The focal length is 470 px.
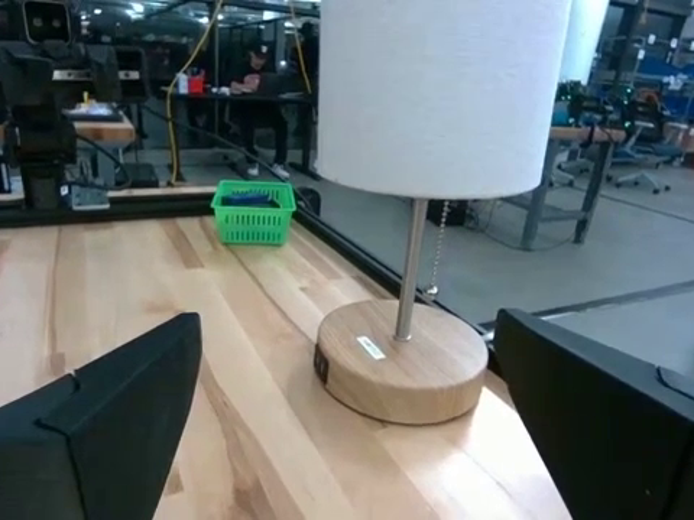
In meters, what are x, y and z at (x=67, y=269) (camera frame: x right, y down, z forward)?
(-0.325, 0.011, 0.521)

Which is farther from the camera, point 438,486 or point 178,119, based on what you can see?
point 178,119

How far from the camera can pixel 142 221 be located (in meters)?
0.692

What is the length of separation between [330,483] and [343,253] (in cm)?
38.5

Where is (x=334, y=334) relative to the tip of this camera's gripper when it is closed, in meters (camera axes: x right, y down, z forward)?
(-0.014, 0.043, 0.281)

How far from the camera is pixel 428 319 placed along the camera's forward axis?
42.4cm

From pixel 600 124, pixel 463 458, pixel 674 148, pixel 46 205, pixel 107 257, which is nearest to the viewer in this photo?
pixel 463 458

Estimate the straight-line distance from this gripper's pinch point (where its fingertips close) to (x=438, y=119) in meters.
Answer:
0.186

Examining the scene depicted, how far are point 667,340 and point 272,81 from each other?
3643 mm

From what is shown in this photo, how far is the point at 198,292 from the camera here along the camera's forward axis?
50.3 cm

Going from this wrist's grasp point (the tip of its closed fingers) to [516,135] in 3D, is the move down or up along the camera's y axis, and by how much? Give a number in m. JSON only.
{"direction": "up", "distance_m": 0.090}

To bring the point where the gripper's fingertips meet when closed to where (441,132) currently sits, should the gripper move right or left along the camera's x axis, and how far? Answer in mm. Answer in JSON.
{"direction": "right", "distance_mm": 49}

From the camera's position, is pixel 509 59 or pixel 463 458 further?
pixel 463 458

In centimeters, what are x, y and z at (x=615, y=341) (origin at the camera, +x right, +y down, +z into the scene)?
(125.9, 38.6, 230.1)

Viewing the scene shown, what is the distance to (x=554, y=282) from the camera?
2893 millimetres

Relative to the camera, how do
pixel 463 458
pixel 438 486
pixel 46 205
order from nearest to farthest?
pixel 438 486 → pixel 463 458 → pixel 46 205

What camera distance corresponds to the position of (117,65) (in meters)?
0.498

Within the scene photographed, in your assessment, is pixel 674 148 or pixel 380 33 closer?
pixel 380 33

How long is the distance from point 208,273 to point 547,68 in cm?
40.9

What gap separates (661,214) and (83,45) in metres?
5.027

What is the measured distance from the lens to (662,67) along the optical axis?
4.930m

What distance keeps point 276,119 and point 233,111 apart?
43.3 centimetres

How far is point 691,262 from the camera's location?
11.297ft

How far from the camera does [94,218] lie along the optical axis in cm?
66.8

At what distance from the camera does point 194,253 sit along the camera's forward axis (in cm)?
60.0

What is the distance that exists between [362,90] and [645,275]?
343.6 cm

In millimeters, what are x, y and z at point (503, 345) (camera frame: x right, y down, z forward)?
(34, 19, 106)
